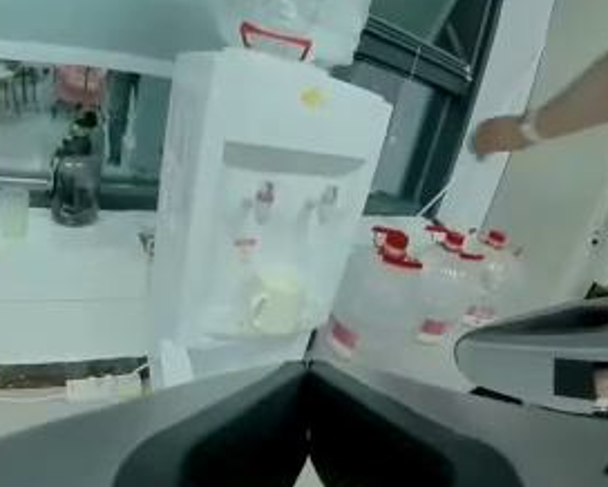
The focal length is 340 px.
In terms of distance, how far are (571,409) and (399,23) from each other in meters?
1.465

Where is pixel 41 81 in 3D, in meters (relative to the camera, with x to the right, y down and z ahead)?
(-0.746, -0.431, 0.737)

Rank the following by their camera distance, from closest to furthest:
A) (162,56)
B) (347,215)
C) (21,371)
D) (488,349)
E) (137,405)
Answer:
(137,405) → (488,349) → (347,215) → (21,371) → (162,56)

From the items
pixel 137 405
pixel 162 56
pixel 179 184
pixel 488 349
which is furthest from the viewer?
pixel 162 56

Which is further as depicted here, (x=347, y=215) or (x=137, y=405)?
(x=347, y=215)

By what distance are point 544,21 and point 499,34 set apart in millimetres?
214

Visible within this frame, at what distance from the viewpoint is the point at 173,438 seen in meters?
0.070

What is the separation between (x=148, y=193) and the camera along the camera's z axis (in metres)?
0.956

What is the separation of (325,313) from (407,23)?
4.078 feet

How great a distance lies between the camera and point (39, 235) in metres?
0.670

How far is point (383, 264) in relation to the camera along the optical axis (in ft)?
2.881

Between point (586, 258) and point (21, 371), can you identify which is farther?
point (586, 258)

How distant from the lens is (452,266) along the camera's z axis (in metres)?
1.042

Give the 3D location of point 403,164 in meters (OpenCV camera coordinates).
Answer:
(0.522, -0.407, 1.688)

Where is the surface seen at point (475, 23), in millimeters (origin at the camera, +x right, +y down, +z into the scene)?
(796, -986, 1246)

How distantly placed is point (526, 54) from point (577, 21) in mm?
254

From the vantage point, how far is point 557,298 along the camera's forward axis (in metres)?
1.143

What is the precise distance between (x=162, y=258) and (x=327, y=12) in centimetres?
49.6

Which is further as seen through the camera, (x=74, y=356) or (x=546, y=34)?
(x=546, y=34)

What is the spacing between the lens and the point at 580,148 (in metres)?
1.016

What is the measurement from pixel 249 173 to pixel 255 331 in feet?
0.823

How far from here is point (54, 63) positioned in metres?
0.723

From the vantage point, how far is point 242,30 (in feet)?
1.383
